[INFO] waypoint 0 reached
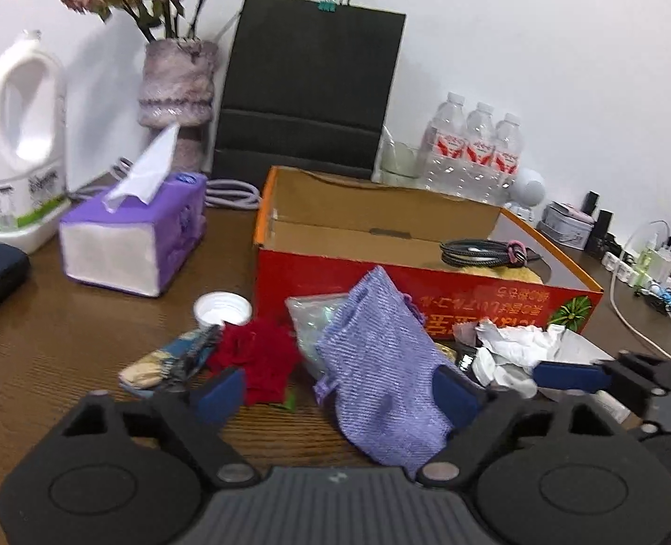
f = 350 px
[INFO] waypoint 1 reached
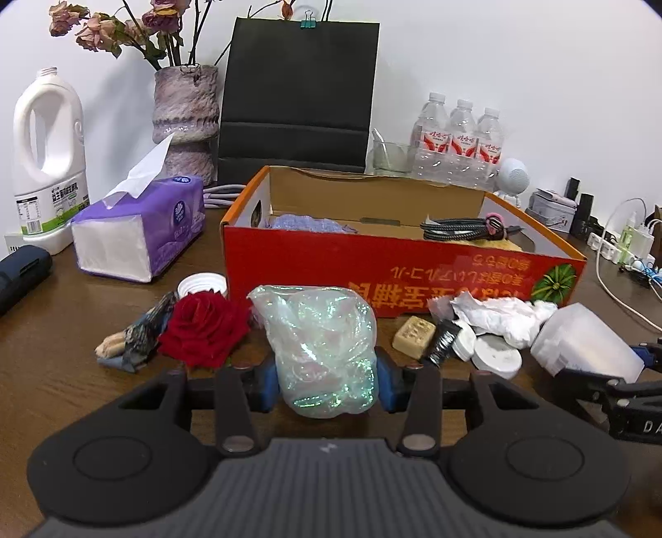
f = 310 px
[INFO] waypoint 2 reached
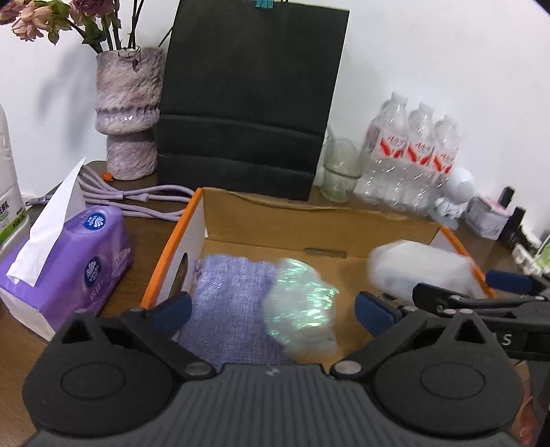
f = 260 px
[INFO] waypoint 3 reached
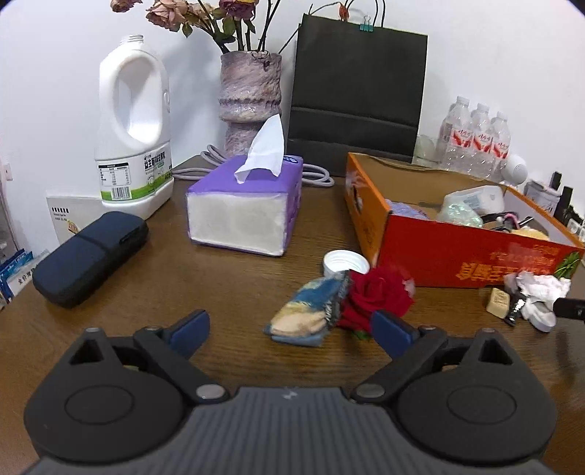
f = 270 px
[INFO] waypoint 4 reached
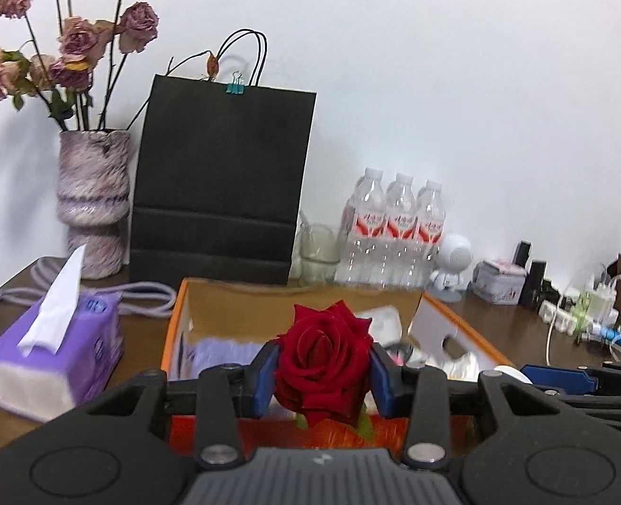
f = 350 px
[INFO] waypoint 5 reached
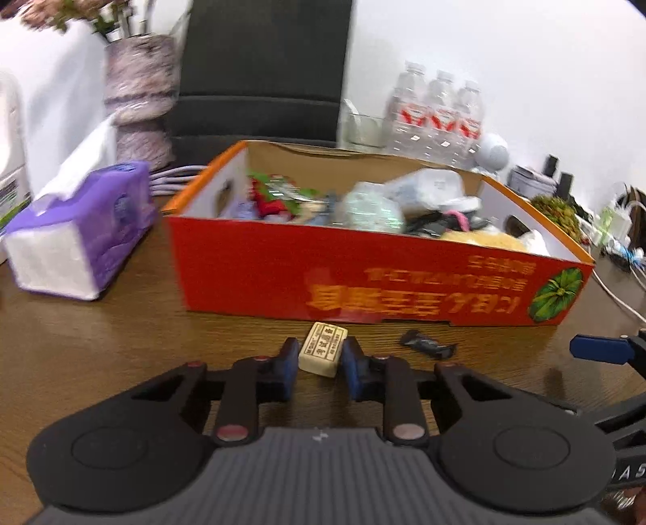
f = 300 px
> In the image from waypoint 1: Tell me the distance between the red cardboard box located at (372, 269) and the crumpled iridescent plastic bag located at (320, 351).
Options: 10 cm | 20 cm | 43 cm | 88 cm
10 cm
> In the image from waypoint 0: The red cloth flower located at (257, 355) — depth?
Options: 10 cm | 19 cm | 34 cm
19 cm
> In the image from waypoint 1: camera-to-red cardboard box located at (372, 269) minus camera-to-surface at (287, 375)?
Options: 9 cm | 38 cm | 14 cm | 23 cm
9 cm
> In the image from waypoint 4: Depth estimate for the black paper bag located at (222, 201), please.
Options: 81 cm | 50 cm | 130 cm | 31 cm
50 cm
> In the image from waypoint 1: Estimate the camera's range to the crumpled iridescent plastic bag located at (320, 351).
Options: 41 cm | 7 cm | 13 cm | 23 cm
13 cm
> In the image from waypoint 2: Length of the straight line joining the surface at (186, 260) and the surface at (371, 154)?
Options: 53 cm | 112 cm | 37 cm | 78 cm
37 cm
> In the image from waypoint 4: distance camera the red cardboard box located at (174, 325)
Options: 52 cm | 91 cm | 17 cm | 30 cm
30 cm
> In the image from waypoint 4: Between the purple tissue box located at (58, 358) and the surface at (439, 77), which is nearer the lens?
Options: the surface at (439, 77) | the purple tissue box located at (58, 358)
the purple tissue box located at (58, 358)
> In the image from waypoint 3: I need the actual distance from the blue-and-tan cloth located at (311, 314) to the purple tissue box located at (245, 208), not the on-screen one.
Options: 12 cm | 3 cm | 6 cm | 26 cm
12 cm
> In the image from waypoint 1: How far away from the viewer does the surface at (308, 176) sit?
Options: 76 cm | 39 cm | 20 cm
39 cm
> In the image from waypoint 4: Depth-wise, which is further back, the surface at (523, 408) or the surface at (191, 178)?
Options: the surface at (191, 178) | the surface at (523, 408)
the surface at (191, 178)
